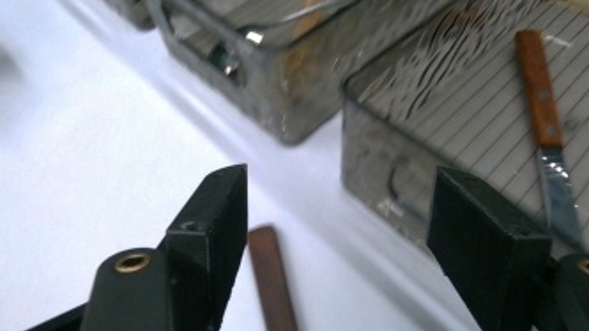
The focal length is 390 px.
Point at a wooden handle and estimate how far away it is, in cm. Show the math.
Pixel: (275, 301)
Opposite edges: (260, 306), (291, 299)
Apparent size = sqrt((291 - 260)^2 + (306 - 299)^2) = 32 px
Actual size ≈ 1.6 cm
Depth = focal length * actual size / apparent size = 390 * 1.6 / 32 = 19.5 cm
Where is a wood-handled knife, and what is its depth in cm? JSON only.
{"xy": [545, 130], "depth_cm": 22.3}
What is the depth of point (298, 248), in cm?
20.5
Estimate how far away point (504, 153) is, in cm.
22.4
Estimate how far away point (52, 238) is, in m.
0.22
